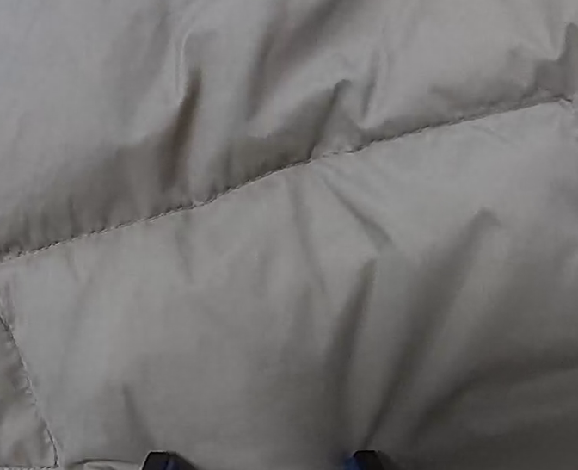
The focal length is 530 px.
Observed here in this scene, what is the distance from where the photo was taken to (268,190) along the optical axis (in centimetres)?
11.8

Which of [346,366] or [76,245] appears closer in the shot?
[346,366]

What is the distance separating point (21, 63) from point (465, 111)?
0.121 m

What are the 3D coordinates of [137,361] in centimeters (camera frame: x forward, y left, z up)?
(11.8, 3.6, -2.9)

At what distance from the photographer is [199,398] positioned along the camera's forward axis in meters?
0.113

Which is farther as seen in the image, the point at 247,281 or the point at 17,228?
the point at 17,228

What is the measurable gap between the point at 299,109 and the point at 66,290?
75 millimetres

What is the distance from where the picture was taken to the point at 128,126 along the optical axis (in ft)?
0.408

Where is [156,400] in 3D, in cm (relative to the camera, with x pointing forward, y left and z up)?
(11.6, 3.1, -3.8)

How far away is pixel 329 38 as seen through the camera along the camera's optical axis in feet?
0.376

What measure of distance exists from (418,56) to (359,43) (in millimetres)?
14

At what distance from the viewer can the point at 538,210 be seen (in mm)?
95

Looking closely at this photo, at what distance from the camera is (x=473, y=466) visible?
0.099 metres

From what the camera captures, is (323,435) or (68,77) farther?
(68,77)

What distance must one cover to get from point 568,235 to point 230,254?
72mm

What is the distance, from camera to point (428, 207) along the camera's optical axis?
0.336 ft

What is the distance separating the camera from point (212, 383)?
0.370ft

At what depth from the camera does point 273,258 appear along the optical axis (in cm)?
11.4

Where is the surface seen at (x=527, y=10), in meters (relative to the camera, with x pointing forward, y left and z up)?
(0.101, -0.052, 0.051)

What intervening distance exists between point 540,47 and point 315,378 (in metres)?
0.086

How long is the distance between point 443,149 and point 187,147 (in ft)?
0.190
